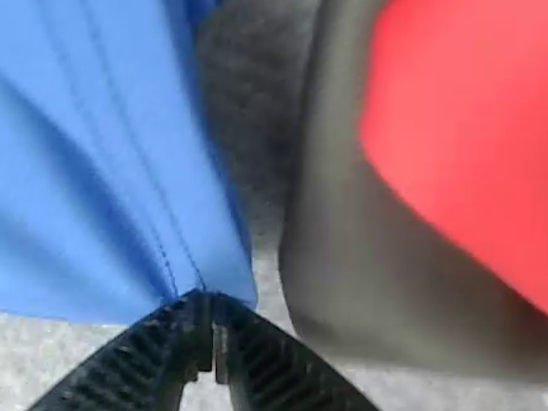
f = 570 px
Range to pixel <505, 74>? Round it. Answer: The camera is 3 in from pixel <505, 74>.
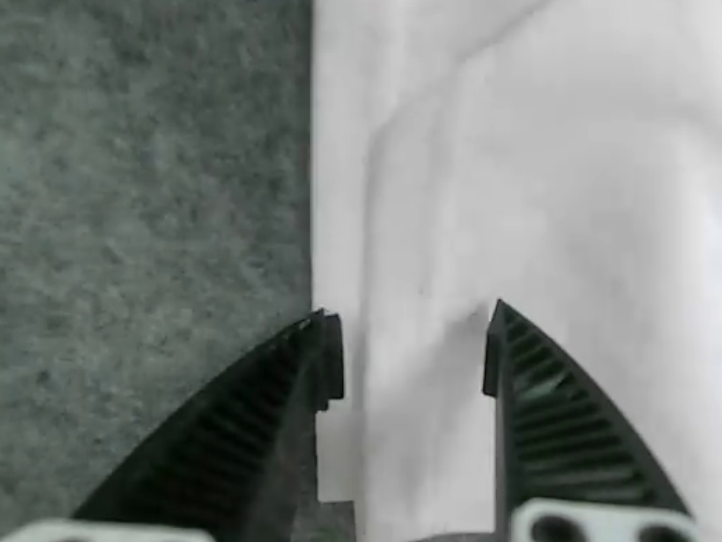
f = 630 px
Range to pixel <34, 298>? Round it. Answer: The camera is 5 in from pixel <34, 298>.
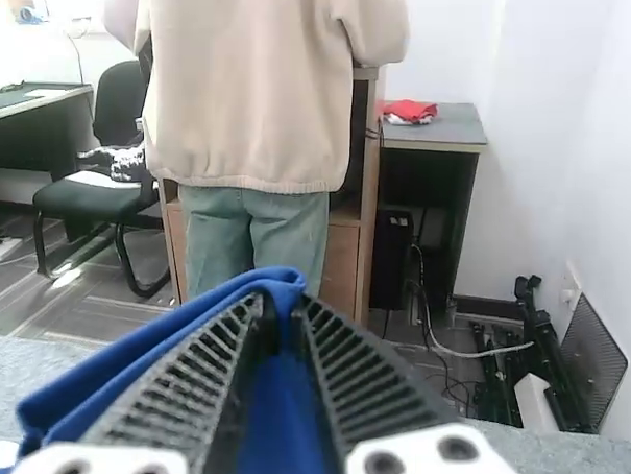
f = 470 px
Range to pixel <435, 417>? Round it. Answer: The camera is 3 in from pixel <435, 417>.
